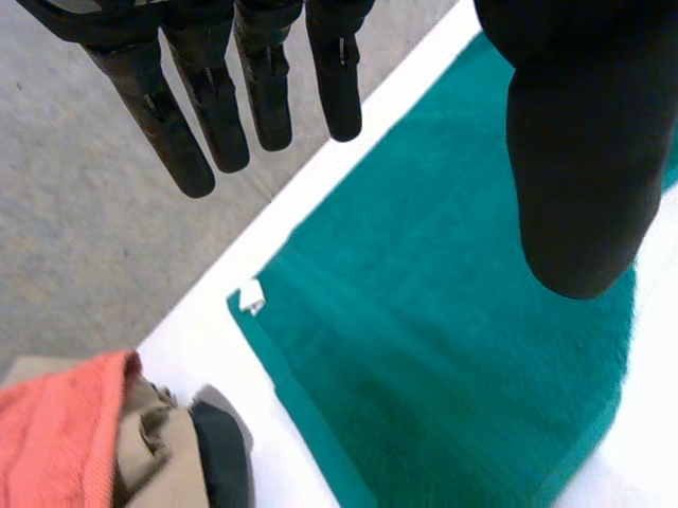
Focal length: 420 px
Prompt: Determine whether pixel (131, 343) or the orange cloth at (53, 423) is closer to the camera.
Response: The orange cloth at (53, 423) is nearer the lens.

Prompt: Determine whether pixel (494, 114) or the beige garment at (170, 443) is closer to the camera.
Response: The beige garment at (170, 443) is nearer the lens.

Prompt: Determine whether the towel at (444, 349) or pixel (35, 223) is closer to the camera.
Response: The towel at (444, 349) is nearer the lens.

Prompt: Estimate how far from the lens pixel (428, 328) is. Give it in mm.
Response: The depth is 274 mm.

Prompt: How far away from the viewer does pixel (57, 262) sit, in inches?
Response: Maybe 20.6 in.

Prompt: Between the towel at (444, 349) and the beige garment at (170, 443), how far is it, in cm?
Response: They're about 18.0 cm apart.

